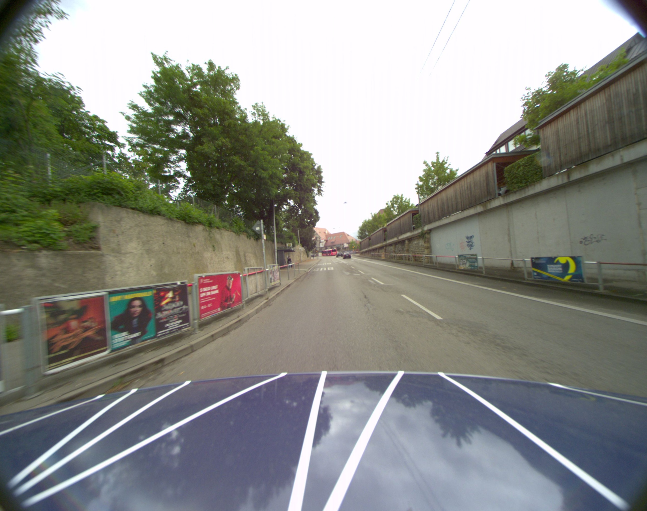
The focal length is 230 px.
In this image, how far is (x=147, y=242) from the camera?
8259 mm

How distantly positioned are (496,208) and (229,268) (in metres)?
16.4

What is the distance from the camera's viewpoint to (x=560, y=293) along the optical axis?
791 cm

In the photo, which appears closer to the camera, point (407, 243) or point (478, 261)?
point (478, 261)

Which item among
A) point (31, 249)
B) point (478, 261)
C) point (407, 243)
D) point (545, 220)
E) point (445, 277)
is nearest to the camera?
point (31, 249)

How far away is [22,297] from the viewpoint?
15.7 ft

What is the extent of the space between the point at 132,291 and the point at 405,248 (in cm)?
2605

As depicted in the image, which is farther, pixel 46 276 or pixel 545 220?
pixel 545 220

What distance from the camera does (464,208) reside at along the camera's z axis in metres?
15.9

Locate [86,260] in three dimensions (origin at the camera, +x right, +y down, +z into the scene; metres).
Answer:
(-6.35, 0.06, 6.05)

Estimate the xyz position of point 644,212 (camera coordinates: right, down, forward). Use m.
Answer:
(9.87, -1.41, 7.02)

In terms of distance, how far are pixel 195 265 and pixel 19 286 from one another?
6185 mm

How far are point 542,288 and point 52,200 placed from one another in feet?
53.8

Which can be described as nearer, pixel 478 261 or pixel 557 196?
pixel 557 196

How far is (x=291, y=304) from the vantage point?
26.6ft

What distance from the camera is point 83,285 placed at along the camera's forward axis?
5878 mm

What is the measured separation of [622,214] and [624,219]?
19 centimetres

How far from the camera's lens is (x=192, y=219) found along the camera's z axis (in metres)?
11.1

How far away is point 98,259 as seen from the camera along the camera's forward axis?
636 cm

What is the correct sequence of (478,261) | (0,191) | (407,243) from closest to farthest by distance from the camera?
1. (0,191)
2. (478,261)
3. (407,243)

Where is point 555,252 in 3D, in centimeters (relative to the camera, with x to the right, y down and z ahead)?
(1004, -24, 989)

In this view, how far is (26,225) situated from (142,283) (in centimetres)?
295

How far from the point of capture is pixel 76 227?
6.41 metres
